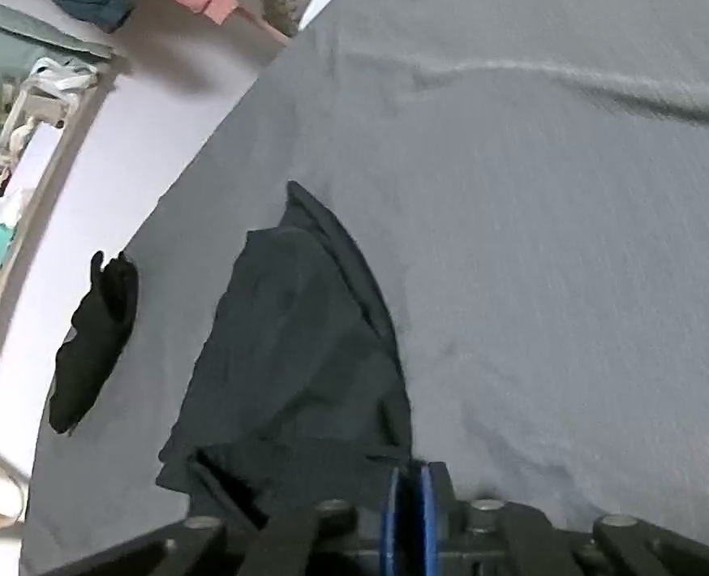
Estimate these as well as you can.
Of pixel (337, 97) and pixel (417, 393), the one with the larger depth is pixel (337, 97).
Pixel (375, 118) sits 33 centimetres from the camera.
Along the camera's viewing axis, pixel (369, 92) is 35 centimetres out.
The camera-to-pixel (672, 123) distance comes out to 17 centimetres.
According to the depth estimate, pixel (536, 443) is 16 centimetres from the camera.
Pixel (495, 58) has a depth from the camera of 26 centimetres.
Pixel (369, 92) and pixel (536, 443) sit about 25 centimetres from each other.
